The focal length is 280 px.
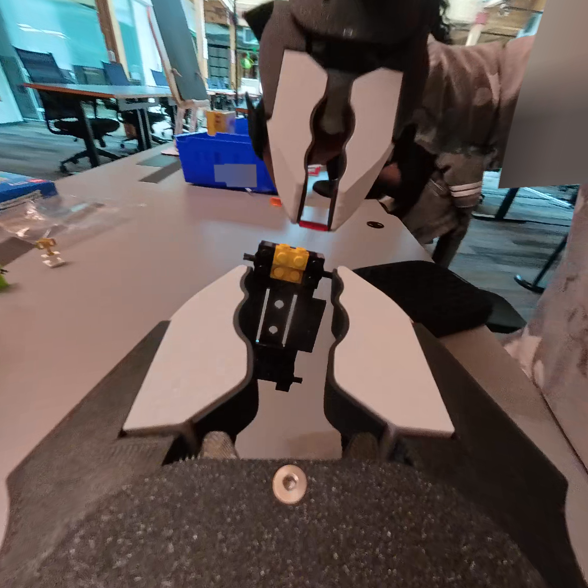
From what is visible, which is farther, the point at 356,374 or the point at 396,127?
the point at 396,127

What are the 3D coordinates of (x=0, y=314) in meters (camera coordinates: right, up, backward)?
(-0.279, -0.019, -0.269)

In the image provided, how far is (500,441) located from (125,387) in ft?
0.284

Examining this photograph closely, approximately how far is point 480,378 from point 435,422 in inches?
9.62

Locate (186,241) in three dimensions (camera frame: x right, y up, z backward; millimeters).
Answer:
(-163, 80, -428)

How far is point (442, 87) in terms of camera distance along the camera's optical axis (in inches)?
10.42

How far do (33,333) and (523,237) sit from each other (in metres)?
3.404

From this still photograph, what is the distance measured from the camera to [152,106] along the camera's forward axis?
3.146m

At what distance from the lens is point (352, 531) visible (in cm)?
4.4

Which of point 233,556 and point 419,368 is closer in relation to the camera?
point 233,556

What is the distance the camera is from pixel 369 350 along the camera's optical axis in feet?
0.270

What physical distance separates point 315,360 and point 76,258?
333mm

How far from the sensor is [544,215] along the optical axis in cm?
325.2

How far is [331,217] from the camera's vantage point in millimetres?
153

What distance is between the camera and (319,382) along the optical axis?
23.9 cm

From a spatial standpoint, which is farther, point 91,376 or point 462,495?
point 91,376

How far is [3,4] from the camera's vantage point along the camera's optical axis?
3.904m
